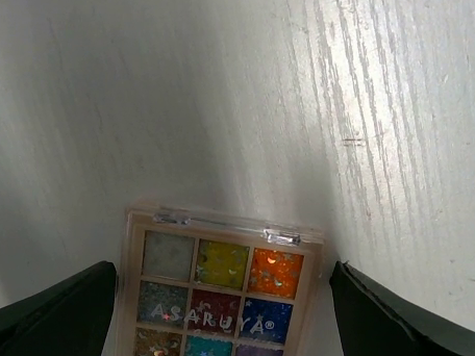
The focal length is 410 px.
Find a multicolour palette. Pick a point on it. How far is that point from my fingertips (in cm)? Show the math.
Where the fingertips would meet: pixel (223, 273), depth ≈ 14.9 cm
Multicolour palette: pixel (214, 308), depth ≈ 15.0 cm
Ahead = object depth − fingertip depth = 15.0 − 14.9 = 0.1 cm
Right of the fingertips ≈ -0.4 cm
Down from the fingertips ≈ 1.3 cm
Distance = √(ahead² + right² + down²) = √(0.1² + (-0.4)² + 1.3²) = 1.4 cm
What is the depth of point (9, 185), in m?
0.145
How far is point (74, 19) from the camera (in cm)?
12.9
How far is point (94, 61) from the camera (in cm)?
13.2
